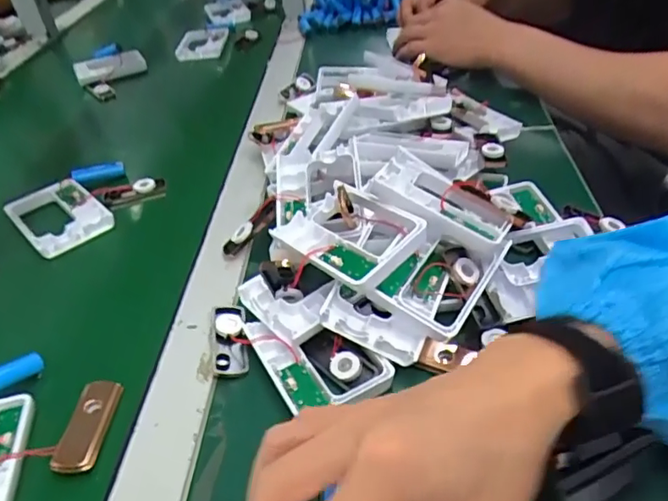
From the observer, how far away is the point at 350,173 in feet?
1.490

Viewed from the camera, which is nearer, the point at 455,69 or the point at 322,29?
the point at 455,69

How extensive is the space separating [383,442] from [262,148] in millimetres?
411

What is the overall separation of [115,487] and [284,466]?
0.468 feet

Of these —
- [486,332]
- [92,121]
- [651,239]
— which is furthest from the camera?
[92,121]

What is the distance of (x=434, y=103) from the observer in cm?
51.4

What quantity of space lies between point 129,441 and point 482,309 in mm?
237

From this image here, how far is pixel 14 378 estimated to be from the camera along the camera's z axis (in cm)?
36.5

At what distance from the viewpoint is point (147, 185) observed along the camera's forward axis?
1.836 ft

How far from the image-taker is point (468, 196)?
0.392m

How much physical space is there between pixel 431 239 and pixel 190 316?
0.184 meters

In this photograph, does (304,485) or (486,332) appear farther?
(486,332)

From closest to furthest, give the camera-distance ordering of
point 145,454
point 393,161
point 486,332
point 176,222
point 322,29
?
point 145,454 < point 486,332 < point 393,161 < point 322,29 < point 176,222

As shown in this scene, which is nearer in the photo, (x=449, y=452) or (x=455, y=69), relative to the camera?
(x=449, y=452)

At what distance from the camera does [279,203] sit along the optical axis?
42.5 centimetres

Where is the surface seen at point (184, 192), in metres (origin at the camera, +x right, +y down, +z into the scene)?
(-0.333, -0.129, 1.224)

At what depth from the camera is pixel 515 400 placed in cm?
21.9

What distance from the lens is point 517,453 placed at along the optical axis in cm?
21.0

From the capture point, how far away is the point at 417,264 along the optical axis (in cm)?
36.0

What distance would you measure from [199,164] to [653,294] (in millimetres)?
1022

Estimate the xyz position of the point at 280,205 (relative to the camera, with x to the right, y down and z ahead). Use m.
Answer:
(-0.041, -0.035, 0.425)

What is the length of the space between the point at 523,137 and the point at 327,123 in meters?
0.198

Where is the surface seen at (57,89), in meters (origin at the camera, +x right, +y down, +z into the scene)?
(-0.547, -0.320, 1.098)
